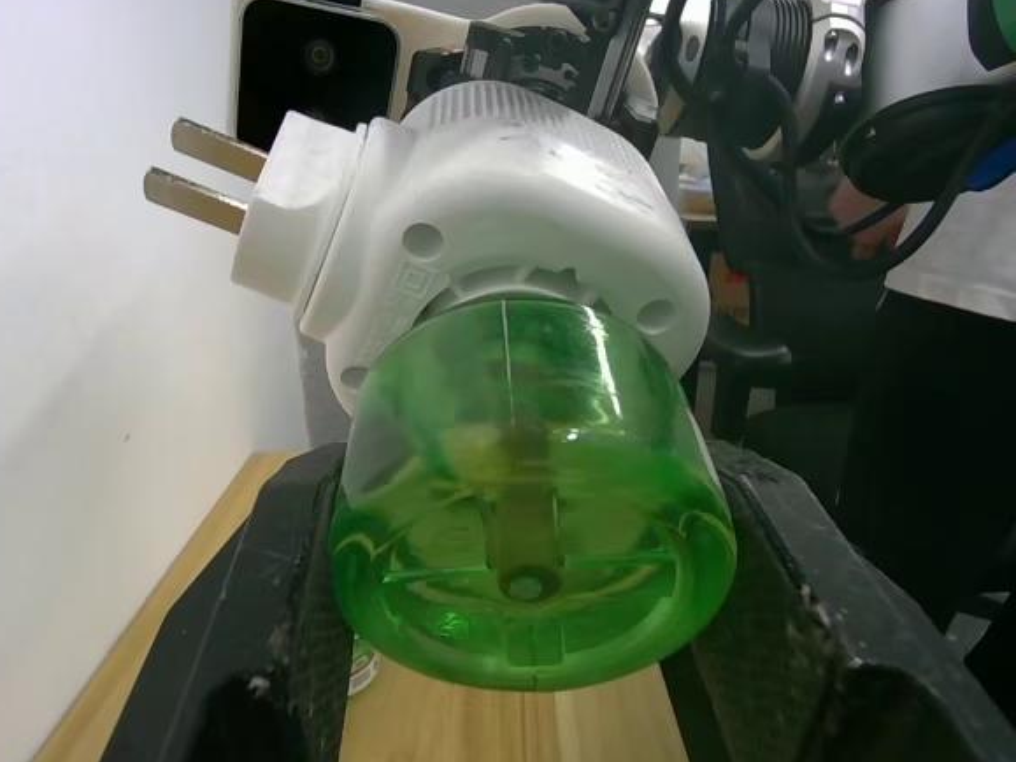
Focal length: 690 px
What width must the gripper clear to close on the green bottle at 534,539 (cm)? Somewhere near 3.8 cm.
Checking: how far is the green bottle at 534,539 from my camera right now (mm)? Roughly 68 mm from the viewpoint.
